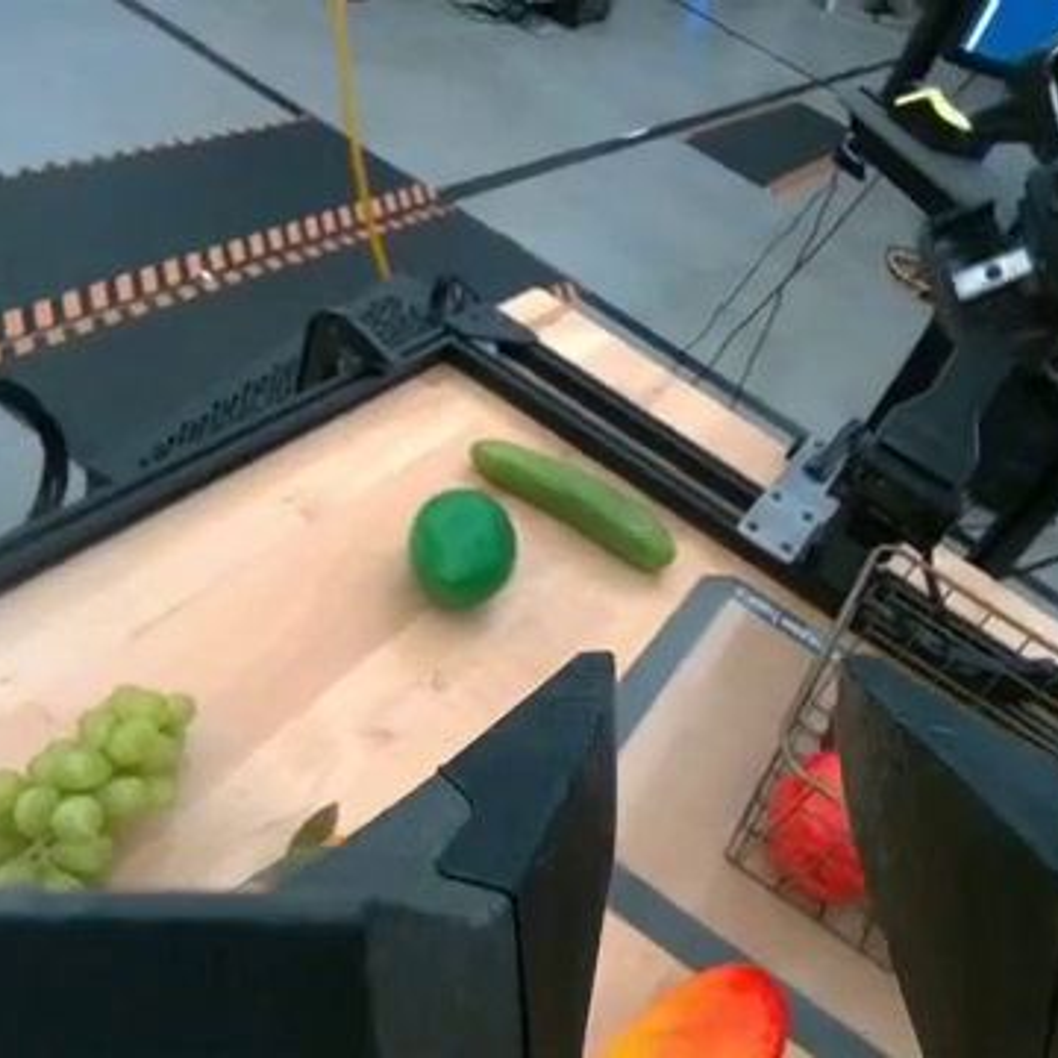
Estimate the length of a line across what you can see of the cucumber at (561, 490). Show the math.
Physical span ≈ 16.4 cm
Edge pixels: (478, 442), (674, 555)
Span in the image = √((674 - 478)² + (555 - 442)²) = 226 px
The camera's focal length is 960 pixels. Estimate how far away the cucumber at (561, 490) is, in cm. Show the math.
Distance = focal length × physical span / span in the image = 960 × 16.4 / 226 = 69.7 cm
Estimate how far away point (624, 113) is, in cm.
386.1
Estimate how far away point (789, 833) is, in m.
0.517
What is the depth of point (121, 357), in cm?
184.0
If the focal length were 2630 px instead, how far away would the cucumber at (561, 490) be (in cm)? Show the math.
Distance = focal length × physical span / span in the image = 2630 × 16.4 / 226 = 190.8 cm
